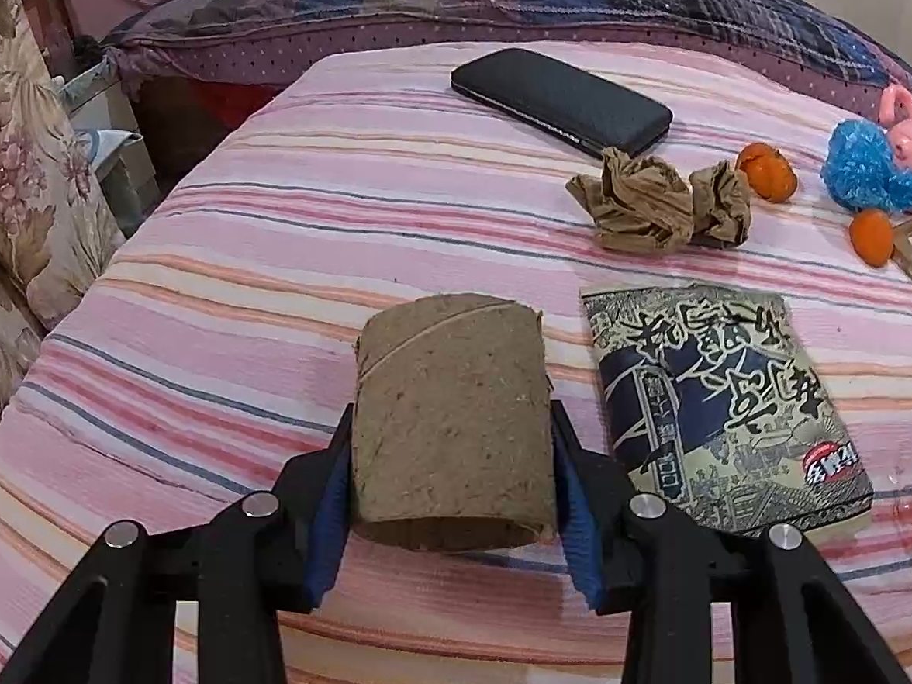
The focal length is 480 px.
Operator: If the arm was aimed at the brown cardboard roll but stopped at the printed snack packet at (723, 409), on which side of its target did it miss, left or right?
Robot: right
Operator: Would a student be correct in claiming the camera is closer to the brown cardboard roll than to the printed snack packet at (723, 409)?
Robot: yes
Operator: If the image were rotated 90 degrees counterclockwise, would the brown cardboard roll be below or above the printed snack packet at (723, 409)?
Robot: below
